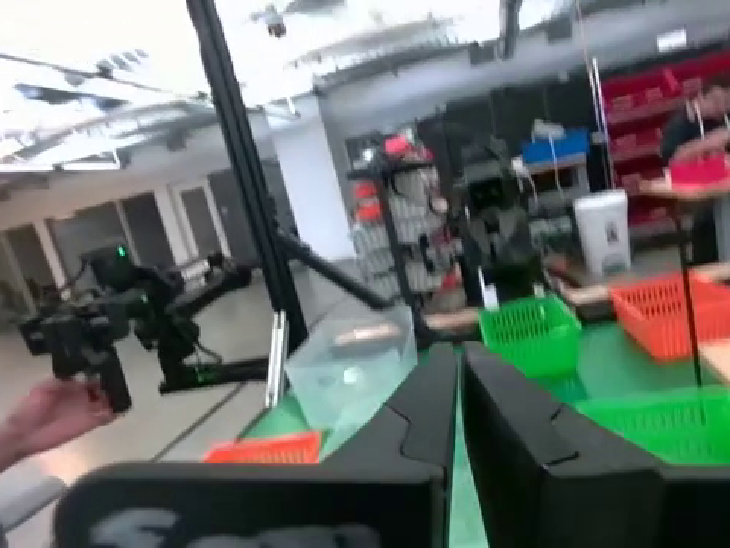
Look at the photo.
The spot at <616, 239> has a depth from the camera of 142.1 in.
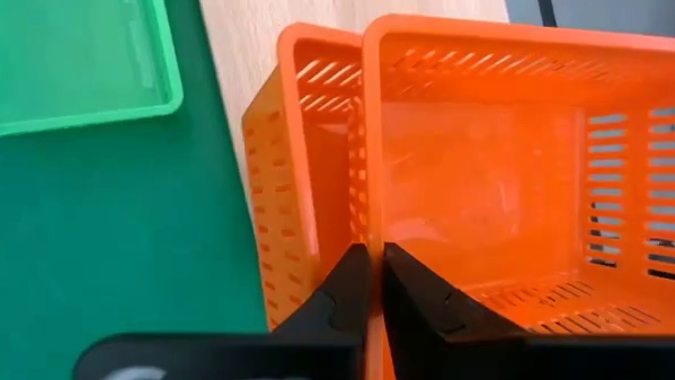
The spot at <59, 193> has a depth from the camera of 7.9 in.
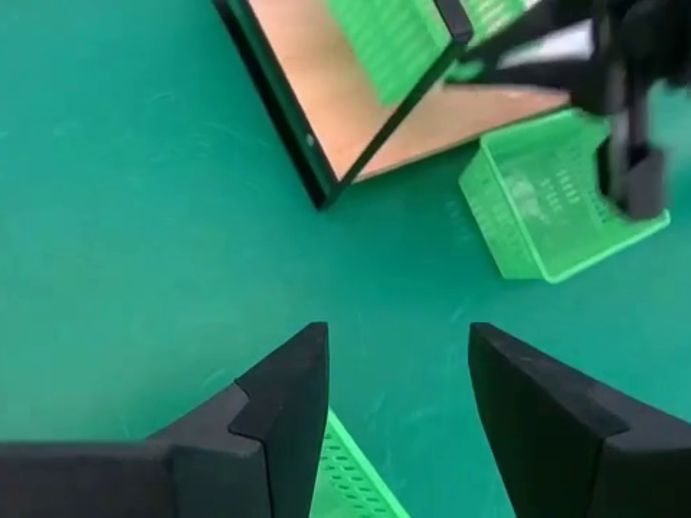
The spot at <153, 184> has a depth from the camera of 11.5 in.
